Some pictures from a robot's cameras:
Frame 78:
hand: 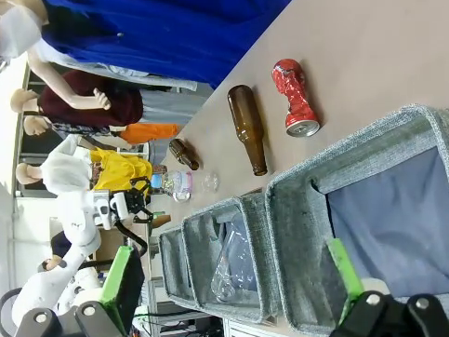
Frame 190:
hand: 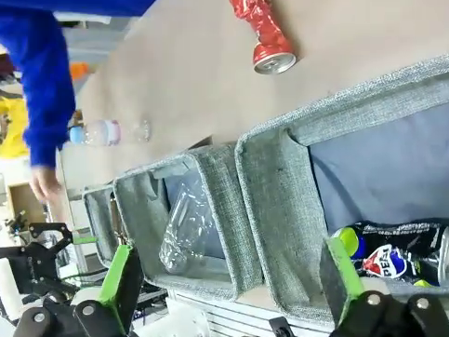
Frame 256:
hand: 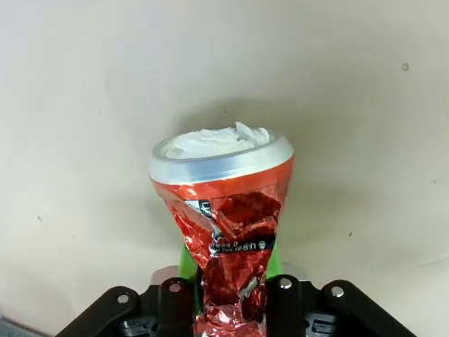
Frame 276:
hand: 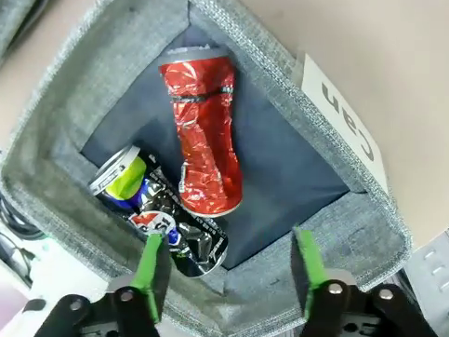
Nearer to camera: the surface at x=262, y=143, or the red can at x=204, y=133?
the red can at x=204, y=133
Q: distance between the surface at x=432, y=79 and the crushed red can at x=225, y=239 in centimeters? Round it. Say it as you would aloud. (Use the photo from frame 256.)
eleven centimetres
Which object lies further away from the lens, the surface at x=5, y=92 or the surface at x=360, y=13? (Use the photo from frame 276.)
the surface at x=5, y=92
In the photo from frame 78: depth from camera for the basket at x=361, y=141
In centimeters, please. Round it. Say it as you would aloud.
thirty-four centimetres
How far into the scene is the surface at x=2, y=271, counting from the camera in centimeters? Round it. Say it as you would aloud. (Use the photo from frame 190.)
thirty-four centimetres
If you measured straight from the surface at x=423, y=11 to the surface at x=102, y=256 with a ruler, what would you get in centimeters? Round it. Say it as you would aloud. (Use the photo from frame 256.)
twenty centimetres
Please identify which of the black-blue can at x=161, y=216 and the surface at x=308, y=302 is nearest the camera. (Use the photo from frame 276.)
the surface at x=308, y=302
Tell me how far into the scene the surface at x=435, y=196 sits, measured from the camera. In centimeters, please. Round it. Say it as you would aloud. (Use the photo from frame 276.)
thirty-one centimetres
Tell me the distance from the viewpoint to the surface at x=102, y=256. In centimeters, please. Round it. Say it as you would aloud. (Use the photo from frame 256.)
eighteen centimetres
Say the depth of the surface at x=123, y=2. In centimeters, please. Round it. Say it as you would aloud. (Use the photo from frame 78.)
fifty-nine centimetres
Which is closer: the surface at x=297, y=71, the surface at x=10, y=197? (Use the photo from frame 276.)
the surface at x=297, y=71
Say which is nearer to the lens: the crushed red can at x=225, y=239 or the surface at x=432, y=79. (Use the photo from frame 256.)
the crushed red can at x=225, y=239
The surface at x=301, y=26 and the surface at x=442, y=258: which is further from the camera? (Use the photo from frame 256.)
the surface at x=442, y=258
